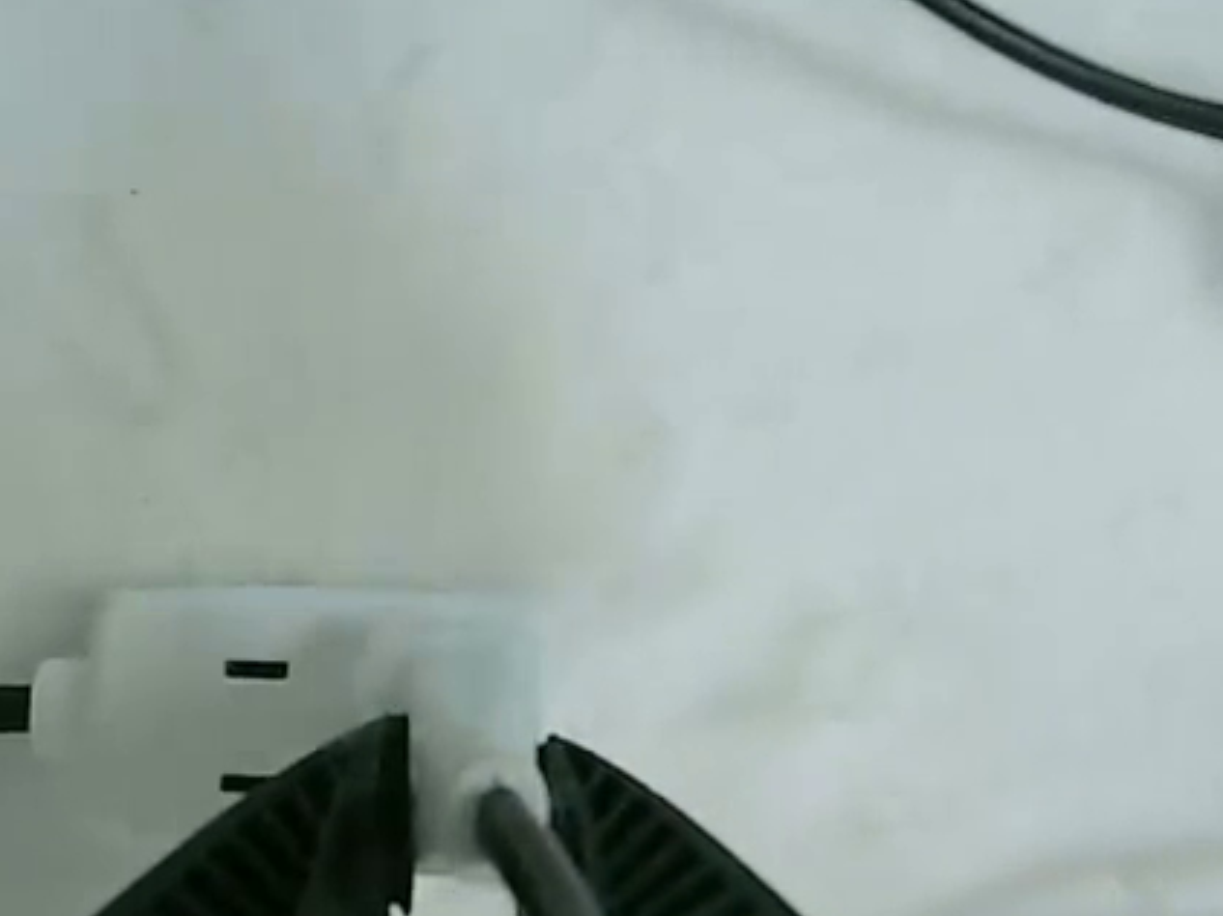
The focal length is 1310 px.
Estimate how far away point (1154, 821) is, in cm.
15.8
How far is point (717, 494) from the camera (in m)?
0.159
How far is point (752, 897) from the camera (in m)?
0.106
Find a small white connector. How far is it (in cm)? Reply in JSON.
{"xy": [201, 691], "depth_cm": 14.6}
